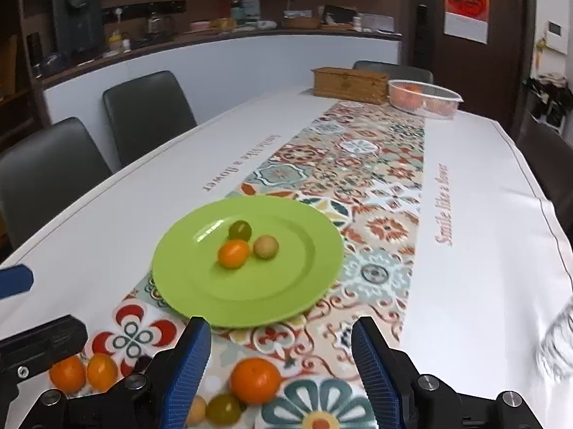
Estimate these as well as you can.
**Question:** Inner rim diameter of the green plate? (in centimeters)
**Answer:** 19.5 centimetres

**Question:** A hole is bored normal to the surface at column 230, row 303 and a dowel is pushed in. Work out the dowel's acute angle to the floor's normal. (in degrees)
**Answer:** 21 deg

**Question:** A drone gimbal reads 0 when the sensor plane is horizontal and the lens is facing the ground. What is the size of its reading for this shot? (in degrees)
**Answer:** 55 deg

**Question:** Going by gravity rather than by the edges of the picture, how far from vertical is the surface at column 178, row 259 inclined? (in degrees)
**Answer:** 69 deg

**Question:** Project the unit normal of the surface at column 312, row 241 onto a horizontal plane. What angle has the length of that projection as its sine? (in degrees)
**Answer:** 23 deg

